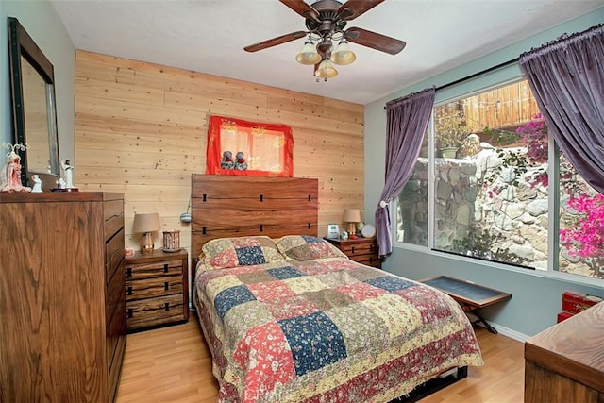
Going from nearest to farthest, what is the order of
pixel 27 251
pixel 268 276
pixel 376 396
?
1. pixel 27 251
2. pixel 376 396
3. pixel 268 276

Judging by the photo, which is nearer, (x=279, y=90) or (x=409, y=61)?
(x=409, y=61)

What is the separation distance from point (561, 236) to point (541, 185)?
466 millimetres

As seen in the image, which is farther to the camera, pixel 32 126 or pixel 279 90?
pixel 279 90

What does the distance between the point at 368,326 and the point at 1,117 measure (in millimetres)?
2247

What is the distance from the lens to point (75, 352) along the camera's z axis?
1.44 meters

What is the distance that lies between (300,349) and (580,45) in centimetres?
296

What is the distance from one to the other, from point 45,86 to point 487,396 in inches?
143

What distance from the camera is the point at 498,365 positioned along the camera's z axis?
7.35 feet

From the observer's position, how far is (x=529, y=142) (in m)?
2.64

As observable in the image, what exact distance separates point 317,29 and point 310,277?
1866 millimetres

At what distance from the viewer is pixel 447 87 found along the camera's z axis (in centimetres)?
325

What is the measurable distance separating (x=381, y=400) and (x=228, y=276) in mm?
1471

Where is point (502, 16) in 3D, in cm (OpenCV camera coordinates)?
(158, -146, 226)

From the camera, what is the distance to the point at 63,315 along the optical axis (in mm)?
1407

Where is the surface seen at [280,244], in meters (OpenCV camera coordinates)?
(-0.25, 0.51, 3.37)

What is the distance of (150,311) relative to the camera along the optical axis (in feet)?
9.05

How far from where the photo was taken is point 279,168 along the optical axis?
12.5ft

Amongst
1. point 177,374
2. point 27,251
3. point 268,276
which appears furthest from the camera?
point 268,276

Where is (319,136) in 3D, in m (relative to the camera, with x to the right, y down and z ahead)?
(0.25, -0.94, 4.15)

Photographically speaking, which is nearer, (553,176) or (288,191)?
(553,176)

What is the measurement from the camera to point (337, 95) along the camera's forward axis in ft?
13.5

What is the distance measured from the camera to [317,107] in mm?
4121
